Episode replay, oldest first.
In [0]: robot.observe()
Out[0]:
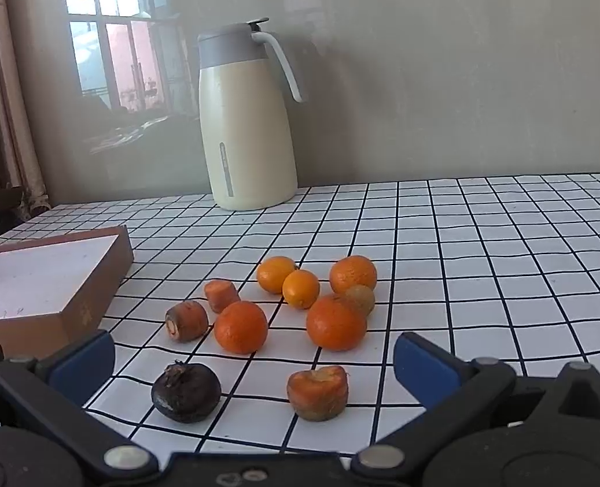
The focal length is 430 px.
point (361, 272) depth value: 34.5 cm
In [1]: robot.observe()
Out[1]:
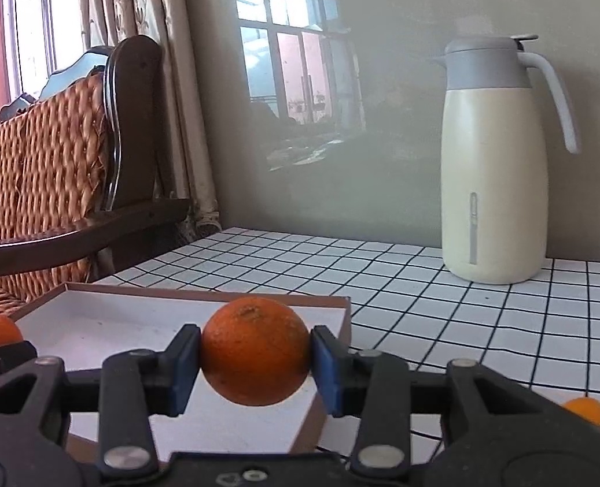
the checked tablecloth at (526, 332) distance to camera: 34.9 cm
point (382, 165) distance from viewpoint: 64.2 cm
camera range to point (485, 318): 39.0 cm
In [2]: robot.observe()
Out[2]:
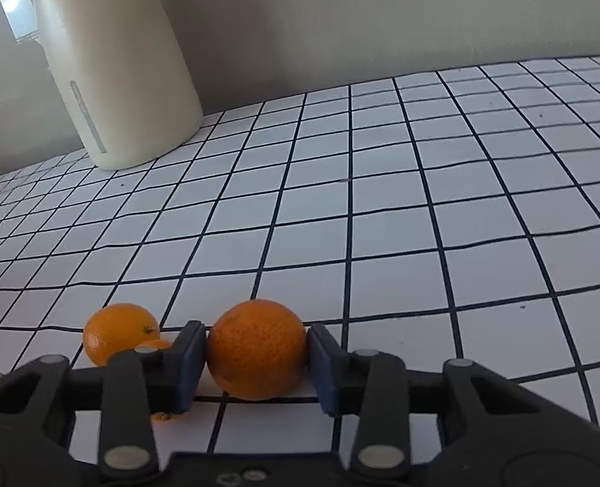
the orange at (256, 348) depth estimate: 12.9 cm
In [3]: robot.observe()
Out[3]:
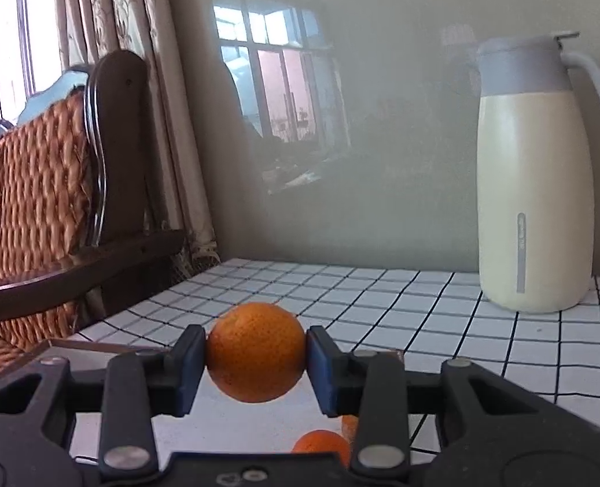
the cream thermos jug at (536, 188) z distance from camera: 35.8 cm
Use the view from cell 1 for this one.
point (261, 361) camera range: 11.8 cm
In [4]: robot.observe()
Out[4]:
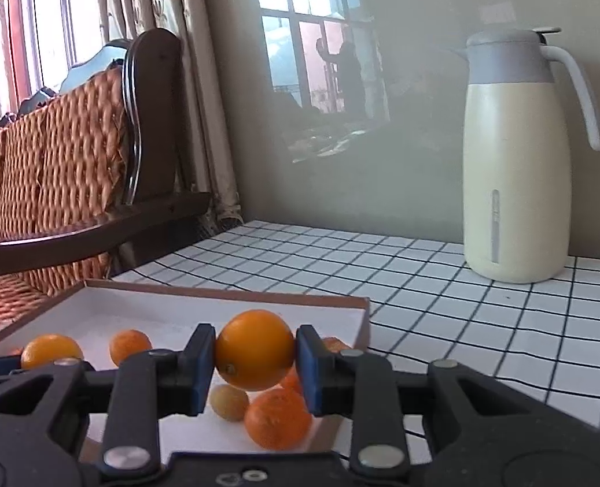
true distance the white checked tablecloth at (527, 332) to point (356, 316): 15.9 cm
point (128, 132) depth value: 74.9 cm
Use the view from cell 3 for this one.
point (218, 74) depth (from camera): 69.4 cm
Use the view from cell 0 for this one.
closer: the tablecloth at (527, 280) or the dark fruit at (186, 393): The dark fruit
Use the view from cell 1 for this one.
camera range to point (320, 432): 26.1 cm
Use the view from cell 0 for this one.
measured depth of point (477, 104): 61.6 cm
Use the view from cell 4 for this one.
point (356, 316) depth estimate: 35.8 cm
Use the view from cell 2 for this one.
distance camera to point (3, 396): 6.8 cm
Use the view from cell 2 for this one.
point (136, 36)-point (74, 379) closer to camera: Point (74, 379)
